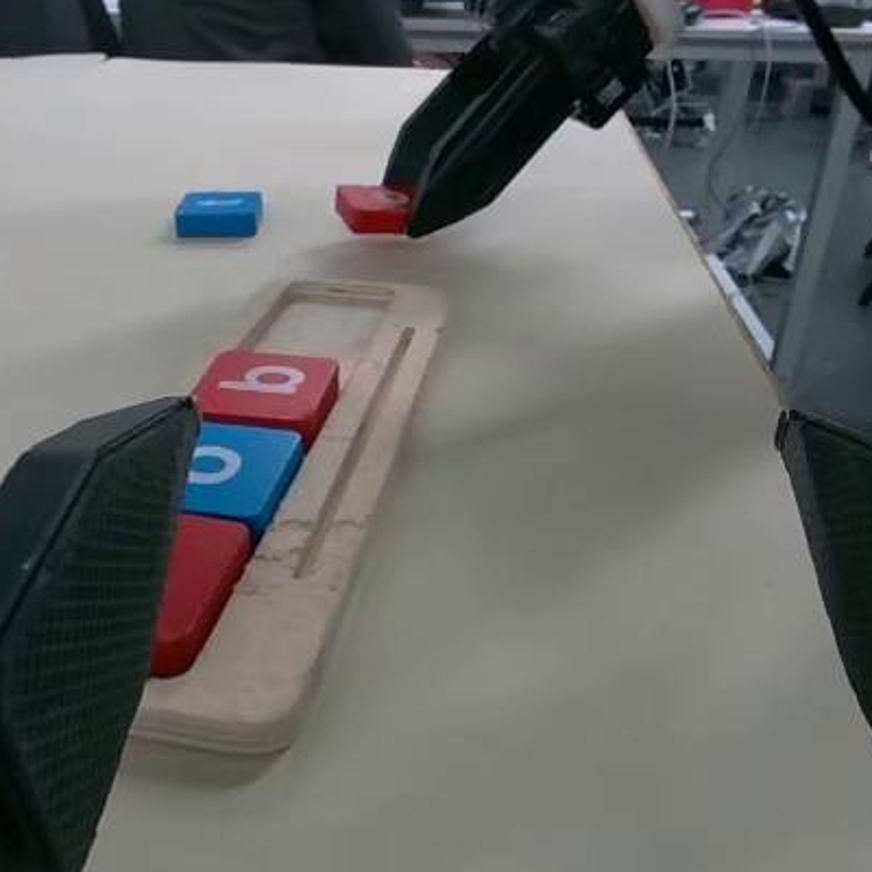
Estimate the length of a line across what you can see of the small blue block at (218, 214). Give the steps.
Real size ≈ 3.0 cm
Opposite edges: (175, 214), (260, 214)
Size in pixels = 260 − 175 = 85 px
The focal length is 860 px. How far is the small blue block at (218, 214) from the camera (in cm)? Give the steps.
Distance from the camera = focal length × real size / size in pixels = 860 × 3.0 / 85 = 30.4 cm
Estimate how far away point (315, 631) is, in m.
0.127
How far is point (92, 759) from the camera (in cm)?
6.8
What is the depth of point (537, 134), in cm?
25.5
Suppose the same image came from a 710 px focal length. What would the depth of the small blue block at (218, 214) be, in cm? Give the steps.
Distance from the camera = focal length × real size / size in pixels = 710 × 3.0 / 85 = 25.1 cm
